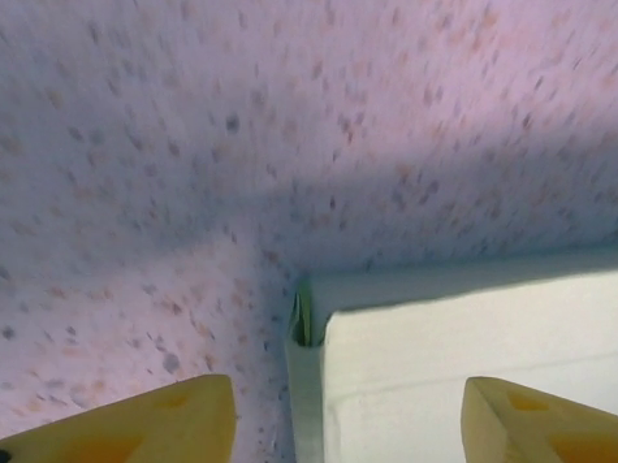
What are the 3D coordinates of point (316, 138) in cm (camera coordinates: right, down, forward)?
(0.2, -2.3, 12.7)

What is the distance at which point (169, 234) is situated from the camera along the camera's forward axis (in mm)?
127

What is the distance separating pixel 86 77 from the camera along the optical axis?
4.68 inches

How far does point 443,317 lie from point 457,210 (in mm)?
30

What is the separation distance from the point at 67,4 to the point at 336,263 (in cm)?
8.8

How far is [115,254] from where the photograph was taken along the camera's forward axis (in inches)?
4.99

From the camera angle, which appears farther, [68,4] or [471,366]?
[471,366]

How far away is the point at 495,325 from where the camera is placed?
0.141m

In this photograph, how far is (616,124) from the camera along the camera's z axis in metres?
0.134

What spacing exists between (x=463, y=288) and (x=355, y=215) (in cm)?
3.4

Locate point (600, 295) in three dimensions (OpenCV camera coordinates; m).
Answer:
(0.085, 0.019, 0.143)

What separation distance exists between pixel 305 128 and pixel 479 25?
0.052 meters

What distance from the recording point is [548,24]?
127 mm

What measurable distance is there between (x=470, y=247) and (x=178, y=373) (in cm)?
8.4

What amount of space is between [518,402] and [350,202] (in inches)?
2.64

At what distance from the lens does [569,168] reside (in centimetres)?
13.5

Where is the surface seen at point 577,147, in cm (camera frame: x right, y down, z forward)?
(7.4, -2.3, 13.4)

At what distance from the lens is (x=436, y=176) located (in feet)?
0.432

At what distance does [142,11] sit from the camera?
0.385 feet

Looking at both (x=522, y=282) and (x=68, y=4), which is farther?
(x=522, y=282)

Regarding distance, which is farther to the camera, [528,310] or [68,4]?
[528,310]
